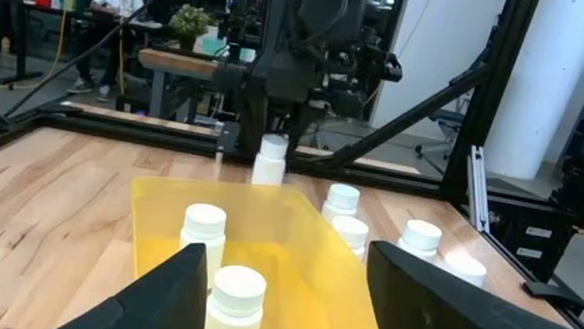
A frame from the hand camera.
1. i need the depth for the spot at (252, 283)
28.9 cm
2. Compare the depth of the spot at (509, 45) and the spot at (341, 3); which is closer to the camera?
the spot at (341, 3)
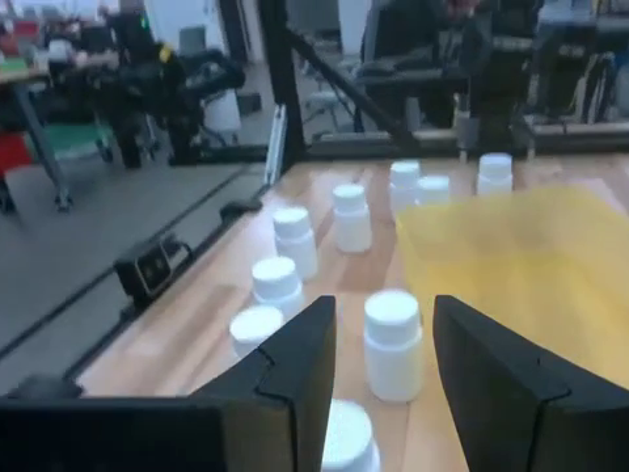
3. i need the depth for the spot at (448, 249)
42.6 cm
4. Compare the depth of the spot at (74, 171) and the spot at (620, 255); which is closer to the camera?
the spot at (620, 255)
